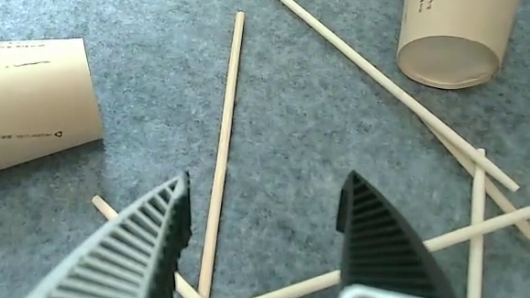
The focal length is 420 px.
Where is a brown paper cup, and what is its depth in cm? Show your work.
Pixel: (21, 104)
Endpoints: (19, 41), (23, 161)
Apparent size = √((23 − 19)² + (161 − 41)²) = 120 px
True size ≈ 5.2 cm
Distance from the camera = focal length × true size / apparent size = 420 × 5.2 / 120 = 18.2 cm
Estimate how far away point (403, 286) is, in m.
0.083
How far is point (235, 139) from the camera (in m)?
0.206
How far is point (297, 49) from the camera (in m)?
0.228
